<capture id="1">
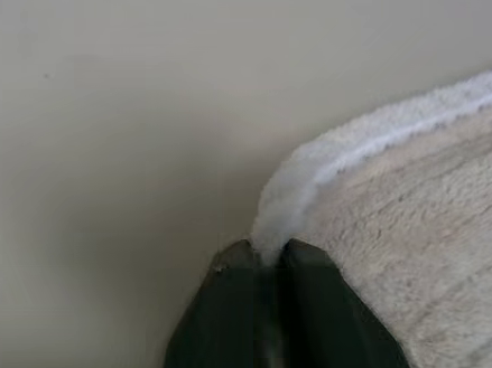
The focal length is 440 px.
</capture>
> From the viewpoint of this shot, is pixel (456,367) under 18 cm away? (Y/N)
Y.
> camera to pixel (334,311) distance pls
6.8 cm.
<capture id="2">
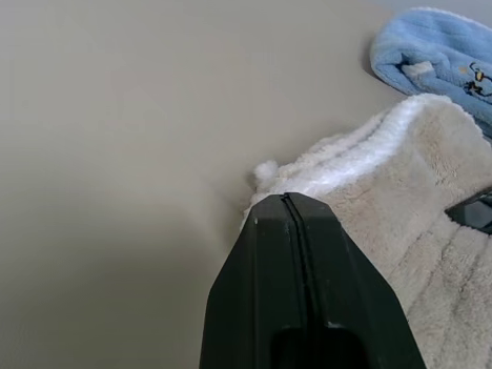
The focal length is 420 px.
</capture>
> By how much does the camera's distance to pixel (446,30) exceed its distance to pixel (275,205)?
27.3 cm.
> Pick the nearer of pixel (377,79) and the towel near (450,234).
The towel near (450,234).
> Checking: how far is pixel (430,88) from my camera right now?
33.5 cm.
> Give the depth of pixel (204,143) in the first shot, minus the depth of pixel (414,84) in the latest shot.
-22.7 cm.
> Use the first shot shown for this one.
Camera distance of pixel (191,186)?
10.7 cm.
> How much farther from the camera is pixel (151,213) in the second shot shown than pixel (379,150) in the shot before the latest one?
4.6 cm.
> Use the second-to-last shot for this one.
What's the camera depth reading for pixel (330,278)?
7.5 cm.
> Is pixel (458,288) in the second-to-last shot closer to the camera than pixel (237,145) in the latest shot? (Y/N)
Y.
